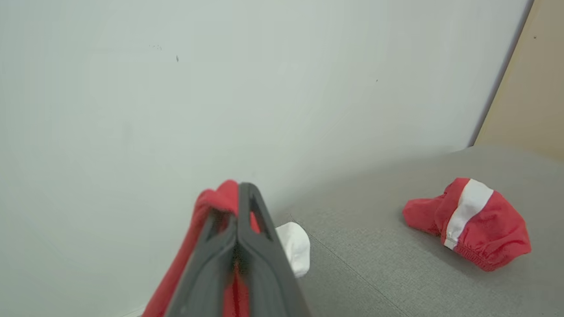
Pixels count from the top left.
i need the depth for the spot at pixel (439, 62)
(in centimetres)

Roughly 103.0cm from the viewpoint.

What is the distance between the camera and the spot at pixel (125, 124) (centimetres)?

44.6cm, roughly.

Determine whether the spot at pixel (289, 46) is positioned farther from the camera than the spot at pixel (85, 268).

Yes

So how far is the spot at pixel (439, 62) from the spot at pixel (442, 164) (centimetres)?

They're about 32.9cm apart.

